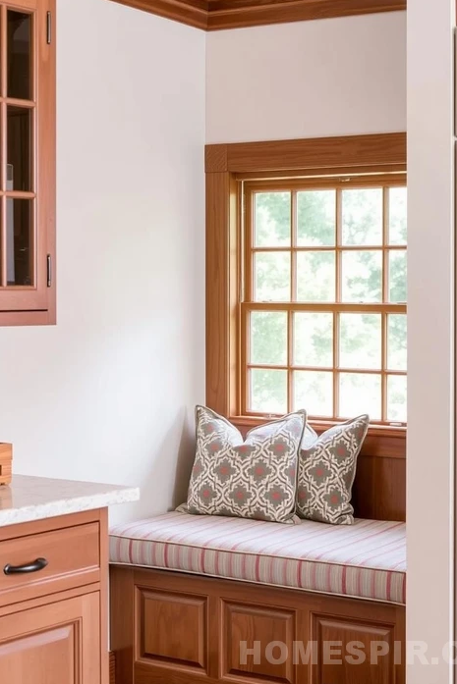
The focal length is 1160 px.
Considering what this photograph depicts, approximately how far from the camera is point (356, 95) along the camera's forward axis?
473cm

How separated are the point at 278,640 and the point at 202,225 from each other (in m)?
1.88

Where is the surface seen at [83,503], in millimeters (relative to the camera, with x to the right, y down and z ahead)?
(-374, 417, 2992)

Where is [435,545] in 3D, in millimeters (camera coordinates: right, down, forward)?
(629, 617, 3517)

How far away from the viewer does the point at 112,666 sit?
450 centimetres

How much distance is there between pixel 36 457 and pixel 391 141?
186 centimetres

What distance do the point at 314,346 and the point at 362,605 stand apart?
137 centimetres

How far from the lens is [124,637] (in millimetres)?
4487

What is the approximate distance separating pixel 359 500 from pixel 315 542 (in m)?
0.54

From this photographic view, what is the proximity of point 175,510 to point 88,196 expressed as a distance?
139 centimetres

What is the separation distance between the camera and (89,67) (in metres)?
4.44

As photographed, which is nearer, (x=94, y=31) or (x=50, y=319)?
(x=50, y=319)

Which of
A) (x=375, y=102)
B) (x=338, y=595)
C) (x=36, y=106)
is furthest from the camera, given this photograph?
(x=375, y=102)

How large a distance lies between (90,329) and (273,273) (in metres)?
0.99

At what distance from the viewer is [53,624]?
117 inches

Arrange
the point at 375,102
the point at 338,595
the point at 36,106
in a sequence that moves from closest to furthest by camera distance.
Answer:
the point at 36,106, the point at 338,595, the point at 375,102

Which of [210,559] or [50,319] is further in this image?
[210,559]

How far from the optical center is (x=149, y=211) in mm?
4789

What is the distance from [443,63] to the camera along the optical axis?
349 cm

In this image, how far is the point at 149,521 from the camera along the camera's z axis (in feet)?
15.2

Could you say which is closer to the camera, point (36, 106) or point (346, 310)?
point (36, 106)

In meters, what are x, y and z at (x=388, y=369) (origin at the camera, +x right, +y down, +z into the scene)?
(0.66, 0.11, 4.78)

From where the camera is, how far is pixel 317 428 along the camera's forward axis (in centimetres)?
486
